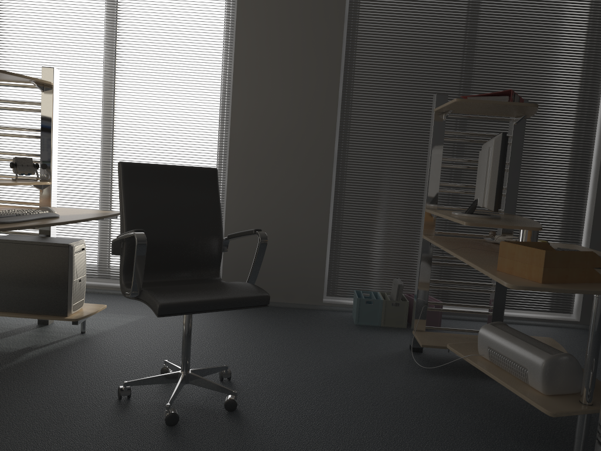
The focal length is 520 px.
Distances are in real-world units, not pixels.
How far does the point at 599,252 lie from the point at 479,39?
6.16 ft

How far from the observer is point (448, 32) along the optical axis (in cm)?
390

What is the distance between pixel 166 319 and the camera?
351 cm

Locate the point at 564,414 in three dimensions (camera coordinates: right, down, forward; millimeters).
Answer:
(934, 670, 1843)

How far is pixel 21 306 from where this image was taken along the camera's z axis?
298cm

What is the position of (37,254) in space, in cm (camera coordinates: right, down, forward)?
(-149, 16, 295)

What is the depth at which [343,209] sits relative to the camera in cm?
405

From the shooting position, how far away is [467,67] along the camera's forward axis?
3928 mm

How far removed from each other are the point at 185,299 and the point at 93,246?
243cm

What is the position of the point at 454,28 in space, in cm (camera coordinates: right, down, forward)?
(115, -147, 390)

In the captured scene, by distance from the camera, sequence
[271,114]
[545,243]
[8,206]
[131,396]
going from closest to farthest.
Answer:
[545,243], [131,396], [8,206], [271,114]

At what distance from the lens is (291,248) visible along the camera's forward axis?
402 cm

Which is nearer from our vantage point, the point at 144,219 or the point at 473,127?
the point at 144,219

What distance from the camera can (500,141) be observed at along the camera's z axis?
2.43 metres

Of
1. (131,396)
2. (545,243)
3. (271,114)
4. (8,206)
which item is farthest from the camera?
(271,114)

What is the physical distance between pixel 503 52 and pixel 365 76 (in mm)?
1054

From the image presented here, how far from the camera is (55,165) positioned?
3.17 meters

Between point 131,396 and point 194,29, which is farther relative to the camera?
point 194,29

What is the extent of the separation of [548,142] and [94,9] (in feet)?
12.0

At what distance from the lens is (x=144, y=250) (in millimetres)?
2023

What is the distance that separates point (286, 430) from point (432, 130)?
1.88 m

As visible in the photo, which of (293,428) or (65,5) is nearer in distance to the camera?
(293,428)

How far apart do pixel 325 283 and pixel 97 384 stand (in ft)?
6.93
